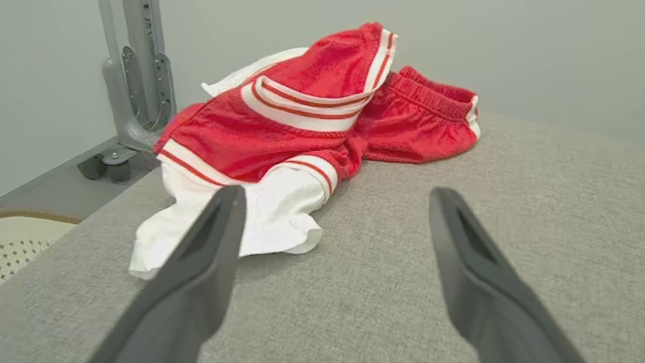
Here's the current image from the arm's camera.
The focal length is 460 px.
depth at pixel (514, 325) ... 0.07 m
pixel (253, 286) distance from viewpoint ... 0.26 m
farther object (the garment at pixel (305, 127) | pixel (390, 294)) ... the garment at pixel (305, 127)
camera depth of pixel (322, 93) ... 0.36 m
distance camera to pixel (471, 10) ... 0.73 m
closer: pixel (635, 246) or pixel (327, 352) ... pixel (327, 352)
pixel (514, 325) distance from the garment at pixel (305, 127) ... 0.27 m
